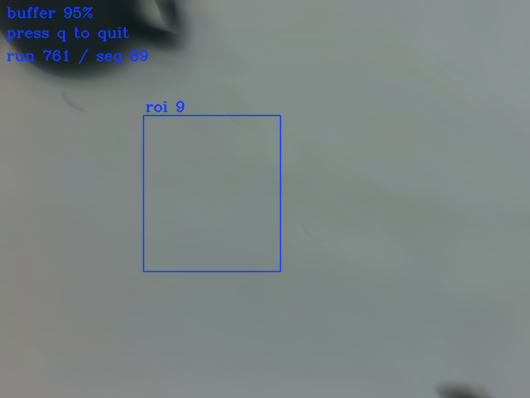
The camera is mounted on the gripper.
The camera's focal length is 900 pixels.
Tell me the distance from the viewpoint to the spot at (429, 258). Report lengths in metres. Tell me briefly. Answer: Approximately 0.528 metres.
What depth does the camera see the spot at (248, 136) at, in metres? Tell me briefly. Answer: Estimated at 0.583 metres.
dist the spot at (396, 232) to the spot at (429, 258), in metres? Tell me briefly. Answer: Estimated: 0.026 metres.
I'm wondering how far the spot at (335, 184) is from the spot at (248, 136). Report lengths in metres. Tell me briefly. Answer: roughly 0.067 metres
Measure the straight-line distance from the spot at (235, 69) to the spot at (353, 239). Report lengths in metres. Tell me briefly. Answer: Roughly 0.153 metres in a straight line.
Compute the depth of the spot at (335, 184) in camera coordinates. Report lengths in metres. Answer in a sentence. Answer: The spot at (335, 184) sits about 0.560 metres away.
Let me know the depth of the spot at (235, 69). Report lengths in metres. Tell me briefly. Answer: About 0.614 metres from the camera.
